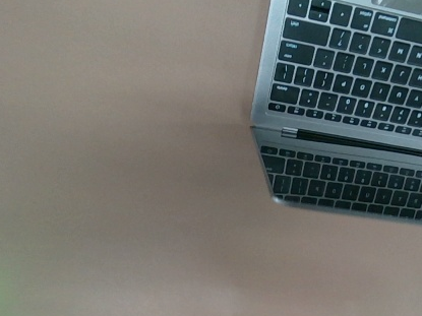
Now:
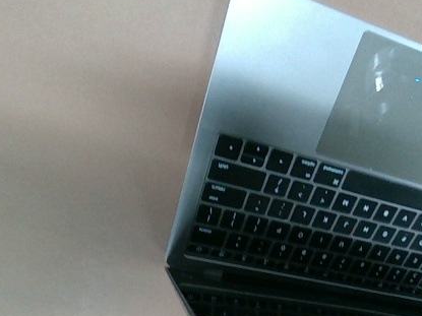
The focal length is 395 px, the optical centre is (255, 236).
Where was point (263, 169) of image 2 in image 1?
[328, 23]
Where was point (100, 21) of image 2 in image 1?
out of view
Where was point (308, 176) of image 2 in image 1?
[366, 27]
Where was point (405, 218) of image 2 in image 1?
out of view
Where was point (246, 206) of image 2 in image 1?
[315, 62]
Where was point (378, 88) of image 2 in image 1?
out of view
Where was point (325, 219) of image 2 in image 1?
[383, 70]
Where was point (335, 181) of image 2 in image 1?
[389, 29]
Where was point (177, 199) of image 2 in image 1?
[258, 61]
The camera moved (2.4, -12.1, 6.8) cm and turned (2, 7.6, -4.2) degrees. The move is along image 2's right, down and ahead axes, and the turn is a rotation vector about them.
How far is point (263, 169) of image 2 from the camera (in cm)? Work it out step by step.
Match in image 1: (328, 23)
Lens distortion: small
With the camera's turn undone = (328, 23) rotated by (-2, -7.6, 4.2) degrees = (288, 48)
Parallax in y = 48 - 169 = -121 px
Pixels from centre = 48 - 236 = -188 px
Depth = (focal length · move down - pixels from centre · move ahead) / parallax = (395 · (-12.1) - (-188) · 6.8) / (-121) = (-4779.5 - (-1278.4)) / (-121) = -3501.1 / (-121) = 28.9 cm
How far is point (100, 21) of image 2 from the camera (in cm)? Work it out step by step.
Match in image 1: out of view, so can't triangulate
Estimated depth ≈ 22.8 cm
